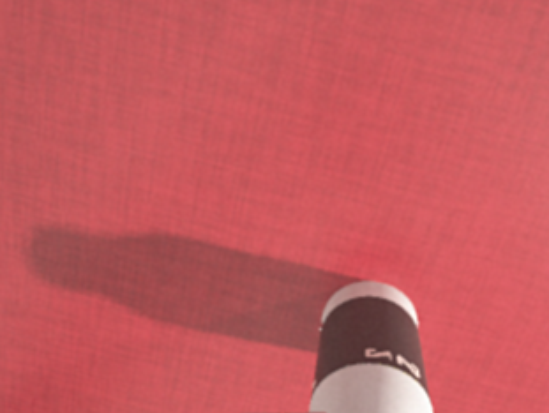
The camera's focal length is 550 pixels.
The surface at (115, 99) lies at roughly 252 mm from the camera.
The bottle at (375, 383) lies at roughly 186 mm from the camera.
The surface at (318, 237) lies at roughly 258 mm from the camera.
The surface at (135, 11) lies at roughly 239 mm from the camera.
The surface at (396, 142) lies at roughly 239 mm from the camera.
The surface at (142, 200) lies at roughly 266 mm from the camera.
